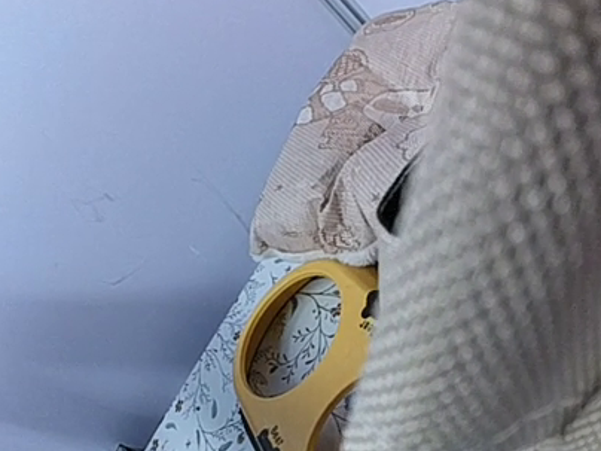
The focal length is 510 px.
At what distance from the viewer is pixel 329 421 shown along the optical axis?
0.41 meters

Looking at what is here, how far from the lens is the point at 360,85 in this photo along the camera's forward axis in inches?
20.13

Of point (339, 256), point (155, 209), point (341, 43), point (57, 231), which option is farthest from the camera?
point (341, 43)

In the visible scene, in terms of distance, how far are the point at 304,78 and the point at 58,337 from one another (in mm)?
505

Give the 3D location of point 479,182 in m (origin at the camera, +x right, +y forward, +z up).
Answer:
(0.017, 0.046, 0.004)

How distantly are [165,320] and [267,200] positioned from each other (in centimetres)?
28.4

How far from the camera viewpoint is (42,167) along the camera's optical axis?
0.58 metres

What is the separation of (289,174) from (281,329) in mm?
168

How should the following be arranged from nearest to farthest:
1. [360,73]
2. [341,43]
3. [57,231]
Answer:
[360,73] < [57,231] < [341,43]

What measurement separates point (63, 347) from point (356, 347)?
435 mm

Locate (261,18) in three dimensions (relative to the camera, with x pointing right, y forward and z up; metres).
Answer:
(-0.062, 0.697, 0.299)

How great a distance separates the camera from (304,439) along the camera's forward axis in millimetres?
362

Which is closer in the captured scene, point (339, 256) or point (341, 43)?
point (339, 256)

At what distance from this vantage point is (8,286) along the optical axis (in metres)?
0.57

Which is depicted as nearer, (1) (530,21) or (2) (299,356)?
(1) (530,21)

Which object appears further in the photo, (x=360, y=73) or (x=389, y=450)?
(x=360, y=73)

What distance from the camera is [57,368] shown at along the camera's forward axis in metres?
0.61

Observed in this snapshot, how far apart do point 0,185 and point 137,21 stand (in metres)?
0.27

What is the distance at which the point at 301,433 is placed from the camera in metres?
0.37

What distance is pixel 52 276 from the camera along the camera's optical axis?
60.1cm

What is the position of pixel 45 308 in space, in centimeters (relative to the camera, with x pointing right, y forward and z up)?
(-33.4, 60.0, -10.1)

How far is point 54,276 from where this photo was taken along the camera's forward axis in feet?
1.97

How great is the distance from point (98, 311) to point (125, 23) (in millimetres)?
376
